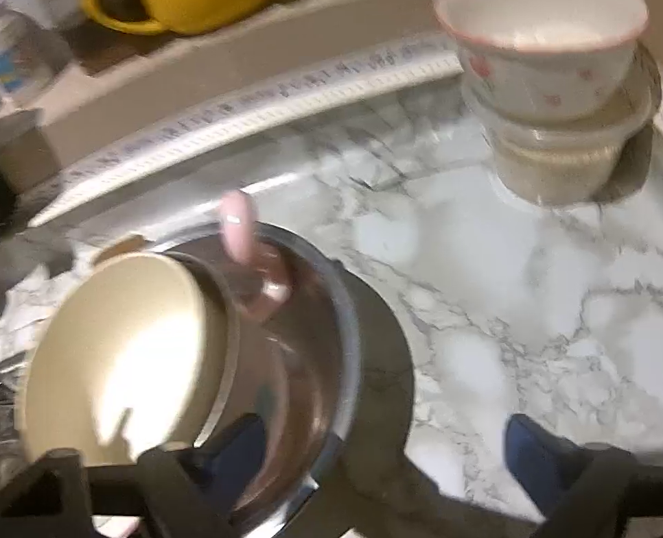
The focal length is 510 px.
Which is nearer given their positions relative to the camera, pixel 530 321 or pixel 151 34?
pixel 530 321

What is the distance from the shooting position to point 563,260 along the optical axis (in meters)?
0.27

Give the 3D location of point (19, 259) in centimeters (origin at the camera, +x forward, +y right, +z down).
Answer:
(37.9, -26.9, -1.2)

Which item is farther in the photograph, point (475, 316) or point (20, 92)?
point (20, 92)

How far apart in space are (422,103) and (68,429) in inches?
11.35

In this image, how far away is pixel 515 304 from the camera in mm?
258

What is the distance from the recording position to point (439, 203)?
31.4cm

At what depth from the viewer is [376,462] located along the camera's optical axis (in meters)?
0.23

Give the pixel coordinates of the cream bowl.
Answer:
[123,351]

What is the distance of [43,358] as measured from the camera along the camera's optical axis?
172 millimetres

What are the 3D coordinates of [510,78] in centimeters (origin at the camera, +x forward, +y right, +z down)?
(21.3, 8.0, -8.9)

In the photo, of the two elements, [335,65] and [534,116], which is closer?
[534,116]

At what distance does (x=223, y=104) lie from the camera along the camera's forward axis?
327 millimetres

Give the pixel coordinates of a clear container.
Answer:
(563, 153)

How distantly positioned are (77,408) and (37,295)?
0.867 feet

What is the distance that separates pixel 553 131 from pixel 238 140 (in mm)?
201

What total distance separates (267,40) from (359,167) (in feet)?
0.36

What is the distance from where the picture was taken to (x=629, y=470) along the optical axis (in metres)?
0.07

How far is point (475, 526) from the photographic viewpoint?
0.20m

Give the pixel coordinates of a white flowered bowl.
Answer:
[542, 36]
